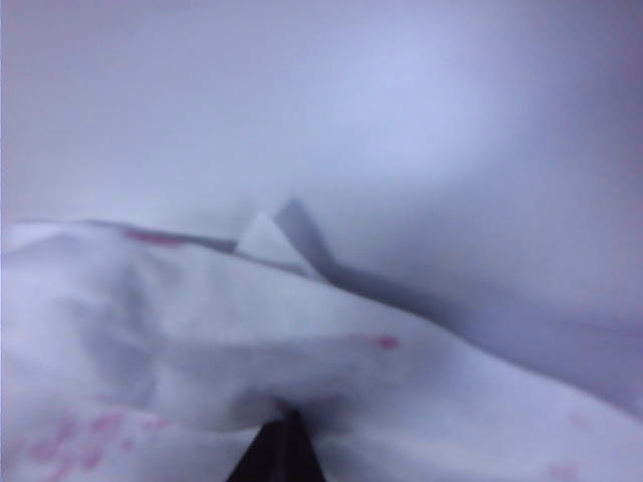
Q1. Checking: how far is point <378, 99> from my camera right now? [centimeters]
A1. 9.5

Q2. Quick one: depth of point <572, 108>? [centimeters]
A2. 8.8

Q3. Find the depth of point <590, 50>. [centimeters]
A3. 8.6

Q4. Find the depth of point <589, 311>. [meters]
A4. 0.094

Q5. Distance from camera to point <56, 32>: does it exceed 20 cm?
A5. No.

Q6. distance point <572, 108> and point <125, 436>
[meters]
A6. 0.129

